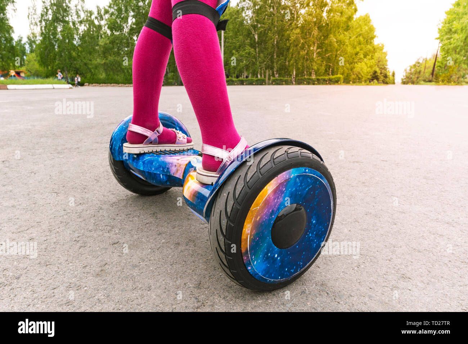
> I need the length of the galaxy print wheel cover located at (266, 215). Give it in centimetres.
Approx. 21.7 cm
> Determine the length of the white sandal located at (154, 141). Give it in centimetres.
Approx. 18.1 cm
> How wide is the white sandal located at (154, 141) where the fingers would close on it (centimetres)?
Approx. 7.7 cm
